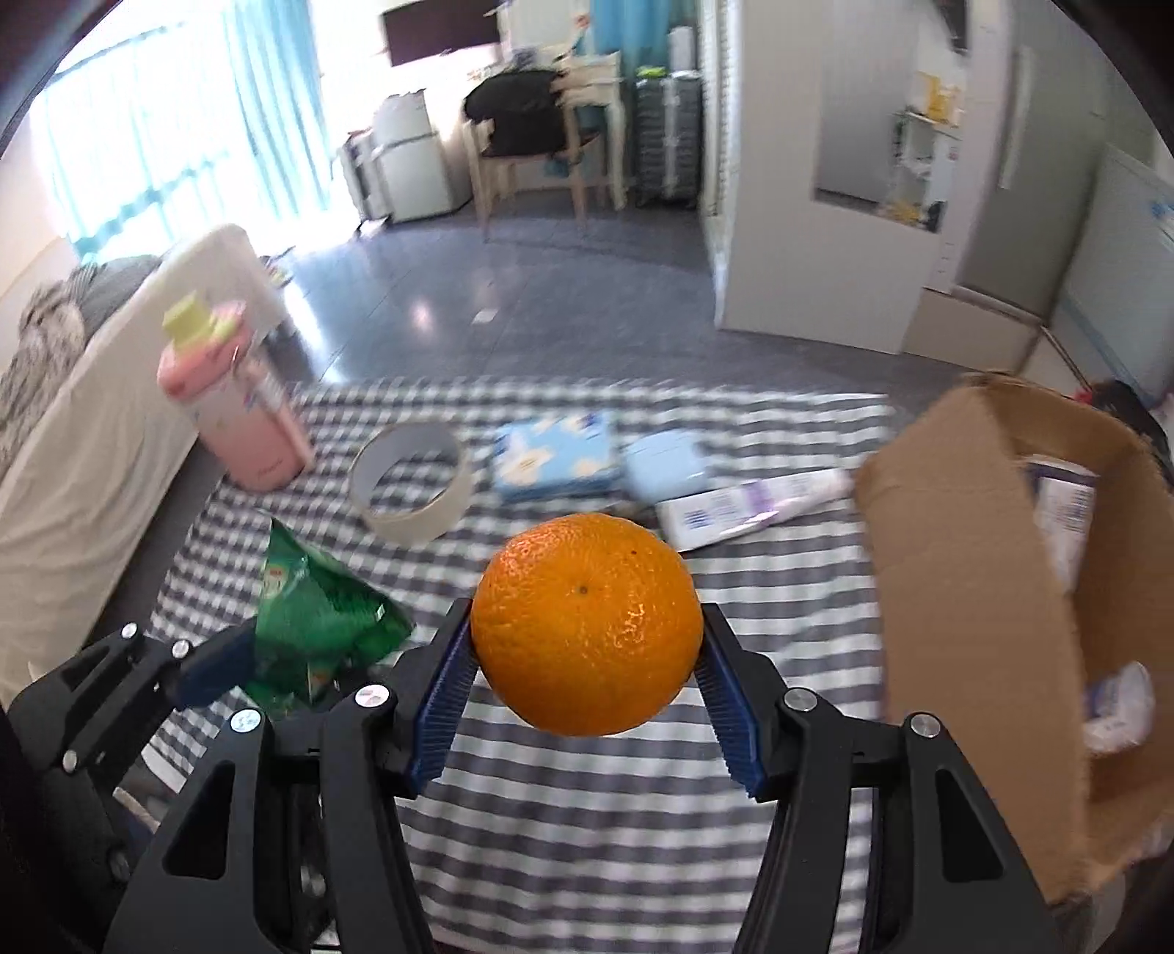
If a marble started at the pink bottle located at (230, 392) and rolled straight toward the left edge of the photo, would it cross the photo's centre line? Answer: no
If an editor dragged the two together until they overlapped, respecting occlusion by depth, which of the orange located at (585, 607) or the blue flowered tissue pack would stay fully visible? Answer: the orange
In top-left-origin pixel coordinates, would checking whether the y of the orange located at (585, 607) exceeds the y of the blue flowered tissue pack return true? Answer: yes
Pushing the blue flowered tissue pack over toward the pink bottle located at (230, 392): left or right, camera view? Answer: left
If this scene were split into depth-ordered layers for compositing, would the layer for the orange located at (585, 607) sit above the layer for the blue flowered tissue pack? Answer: yes
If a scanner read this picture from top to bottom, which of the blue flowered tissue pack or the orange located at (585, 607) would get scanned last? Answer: the orange
